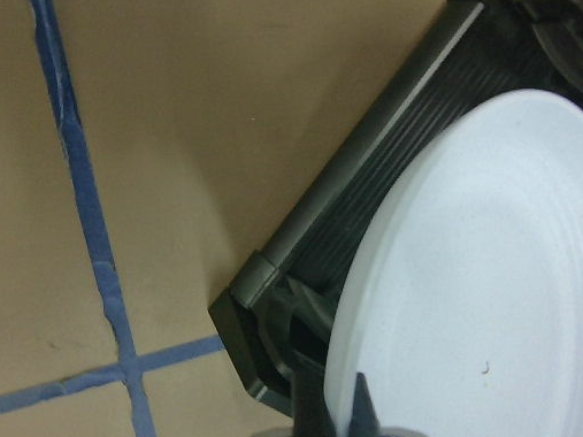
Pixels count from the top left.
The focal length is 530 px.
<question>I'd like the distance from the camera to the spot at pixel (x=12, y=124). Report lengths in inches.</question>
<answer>About 8.5 inches.</answer>
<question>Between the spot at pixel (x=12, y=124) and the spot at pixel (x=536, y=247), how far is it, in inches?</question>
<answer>About 8.4 inches.</answer>
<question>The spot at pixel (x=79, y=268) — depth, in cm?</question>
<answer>About 24.1 centimeters.</answer>
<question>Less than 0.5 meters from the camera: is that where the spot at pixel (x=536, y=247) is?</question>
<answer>Yes.</answer>
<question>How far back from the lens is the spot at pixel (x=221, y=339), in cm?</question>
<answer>About 24.9 centimeters.</answer>
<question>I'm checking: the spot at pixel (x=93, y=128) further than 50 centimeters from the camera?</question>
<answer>No.</answer>
